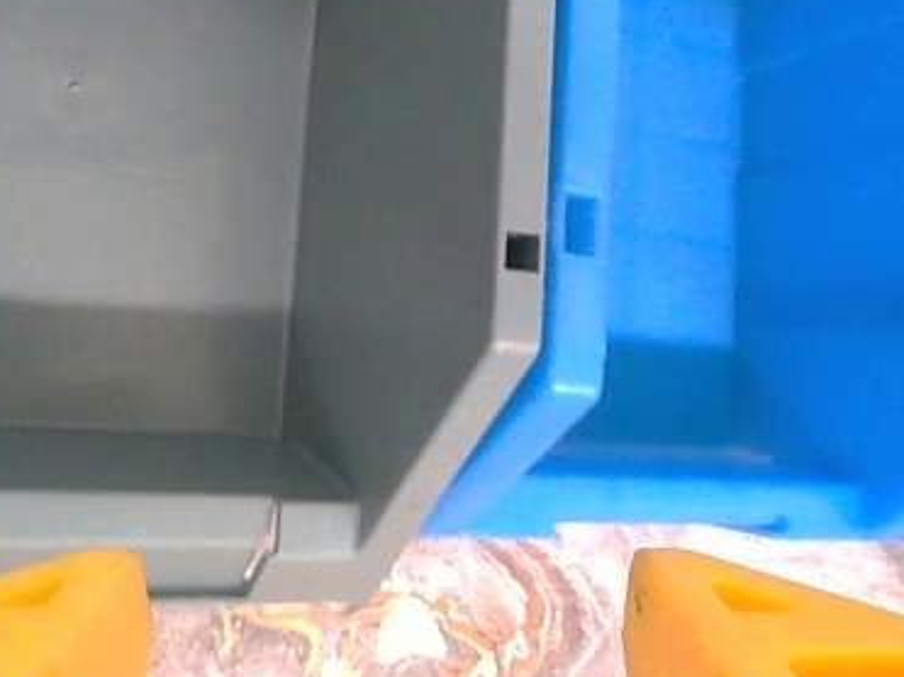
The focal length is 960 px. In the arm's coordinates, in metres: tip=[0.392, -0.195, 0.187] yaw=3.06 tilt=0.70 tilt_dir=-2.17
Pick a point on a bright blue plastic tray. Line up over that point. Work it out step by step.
Bright blue plastic tray: at (839, 312)
Spot straight below the gripper: (175, 487)
Gap right in the picture: about 0.197 m
Gap up in the picture: about 0.042 m
Picture right, in the arm's axes = (cos(yaw), sin(yaw)) = (cos(3.06), sin(3.06)) = (-0.997, 0.082)
Picture up, in the arm's axes = (-sin(yaw), cos(yaw)) = (-0.082, -0.997)
Move = gap right * picture right + gap up * picture up = 0.197 * (-0.997, 0.082) + 0.042 * (-0.082, -0.997) = (-0.200, -0.026) m
Goal = tip + move = (0.392, -0.195) + (-0.200, -0.026) = (0.192, -0.221) m
Distance to move = sqrt((-0.200)^2 + (-0.026)^2) = 0.202 m
Lined up before the move (within 0.02 m)? 0.202 >= 0.02, so no
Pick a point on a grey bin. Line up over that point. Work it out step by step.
Grey bin: at (64, 64)
Spot straight below the gripper: (175, 487)
Gap right in the picture: about -0.023 m
Gap up in the picture: about 0.105 m
Picture right, in the arm's axes = (cos(yaw), sin(yaw)) = (cos(3.06), sin(3.06)) = (-0.997, 0.082)
Picture up, in the arm's axes = (-sin(yaw), cos(yaw)) = (-0.082, -0.997)
Move = gap right * picture right + gap up * picture up = -0.023 * (-0.997, 0.082) + 0.105 * (-0.082, -0.997) = (0.014, -0.107) m
Goal = tip + move = (0.392, -0.195) + (0.014, -0.107) = (0.406, -0.302) m
Distance to move = sqrt(0.014^2 + (-0.107)^2) = 0.108 m
Lined up before the move (within 0.02 m)? 0.108 >= 0.02, so no
